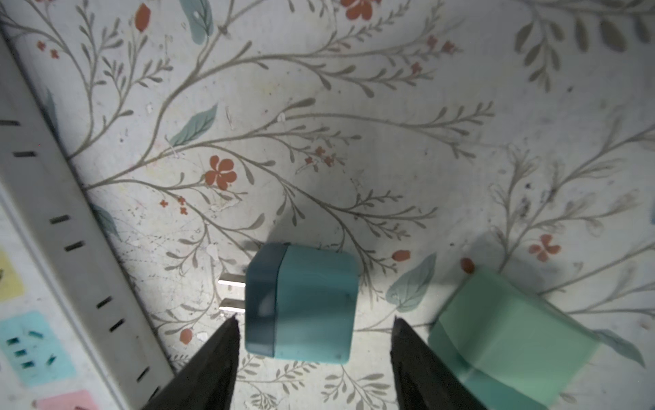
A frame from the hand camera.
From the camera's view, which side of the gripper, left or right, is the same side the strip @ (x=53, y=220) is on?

left

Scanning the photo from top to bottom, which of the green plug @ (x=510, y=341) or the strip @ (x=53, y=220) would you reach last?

the green plug

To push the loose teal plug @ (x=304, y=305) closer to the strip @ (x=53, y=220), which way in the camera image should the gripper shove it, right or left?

left

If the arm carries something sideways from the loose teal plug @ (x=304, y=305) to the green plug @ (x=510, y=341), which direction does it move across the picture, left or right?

right

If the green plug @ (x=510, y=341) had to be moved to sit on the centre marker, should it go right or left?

left

